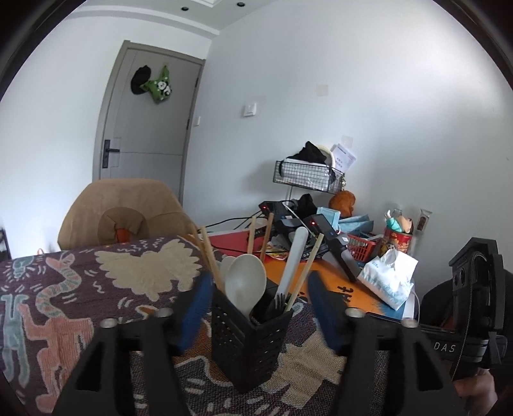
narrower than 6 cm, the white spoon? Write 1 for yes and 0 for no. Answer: 1
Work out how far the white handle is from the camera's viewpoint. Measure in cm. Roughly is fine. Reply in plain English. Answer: Along the camera's viewing axis, the white handle is 16 cm out.
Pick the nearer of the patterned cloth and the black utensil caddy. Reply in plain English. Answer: Between the patterned cloth and the black utensil caddy, the lens is nearest to the black utensil caddy.
